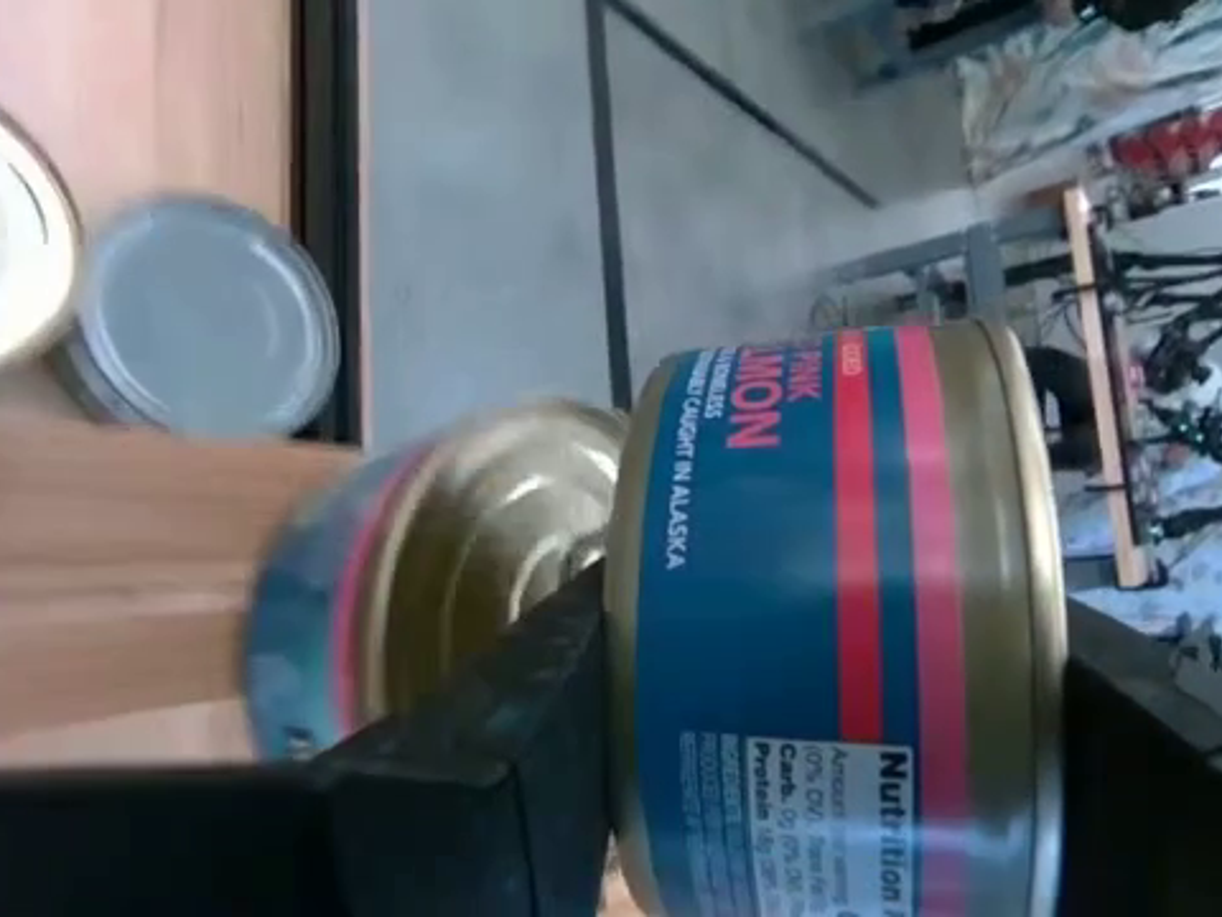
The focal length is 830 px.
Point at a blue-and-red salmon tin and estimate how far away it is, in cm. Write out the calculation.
Location: (841, 599)
Endpoints: (607, 618), (1062, 618)
Size in the image = 1062 - 607 = 455 px
Actual size ≈ 4.4 cm
Distance from the camera = focal length * actual size / size in the image = 830 * 4.4 / 455 = 8.0 cm
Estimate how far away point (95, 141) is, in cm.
28.8
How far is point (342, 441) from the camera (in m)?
0.33
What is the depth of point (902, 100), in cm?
392.0
